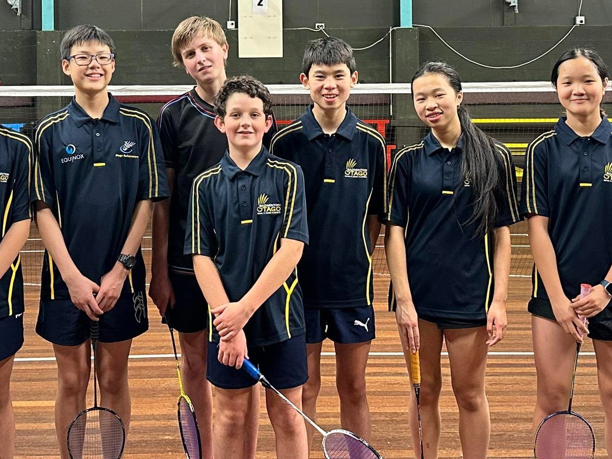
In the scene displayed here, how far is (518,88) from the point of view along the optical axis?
7998 millimetres

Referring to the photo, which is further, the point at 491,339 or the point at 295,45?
the point at 295,45

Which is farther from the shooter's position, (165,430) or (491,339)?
(165,430)

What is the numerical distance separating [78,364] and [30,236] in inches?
336

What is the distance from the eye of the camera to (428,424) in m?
3.28

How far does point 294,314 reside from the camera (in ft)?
9.55

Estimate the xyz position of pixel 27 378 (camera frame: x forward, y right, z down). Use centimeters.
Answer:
(493, -186, 100)

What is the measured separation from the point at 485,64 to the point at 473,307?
1076 cm

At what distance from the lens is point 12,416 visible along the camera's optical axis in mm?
3103

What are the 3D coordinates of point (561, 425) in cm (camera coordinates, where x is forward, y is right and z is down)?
(310, 105, 81)

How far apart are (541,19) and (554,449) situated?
1141 centimetres

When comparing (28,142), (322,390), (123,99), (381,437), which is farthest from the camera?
(123,99)

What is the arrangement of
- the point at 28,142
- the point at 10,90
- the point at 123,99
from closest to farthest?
1. the point at 28,142
2. the point at 10,90
3. the point at 123,99

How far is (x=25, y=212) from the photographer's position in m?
2.98

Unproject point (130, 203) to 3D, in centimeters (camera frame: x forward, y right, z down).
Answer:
(310, -73, -11)

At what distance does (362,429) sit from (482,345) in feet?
2.14

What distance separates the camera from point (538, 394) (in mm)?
3189

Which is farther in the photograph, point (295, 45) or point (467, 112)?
point (295, 45)

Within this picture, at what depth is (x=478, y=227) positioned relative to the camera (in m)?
3.08

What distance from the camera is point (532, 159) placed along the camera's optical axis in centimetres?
312

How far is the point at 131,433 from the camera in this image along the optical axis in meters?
4.11

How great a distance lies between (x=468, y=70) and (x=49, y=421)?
415 inches

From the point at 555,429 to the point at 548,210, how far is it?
90cm
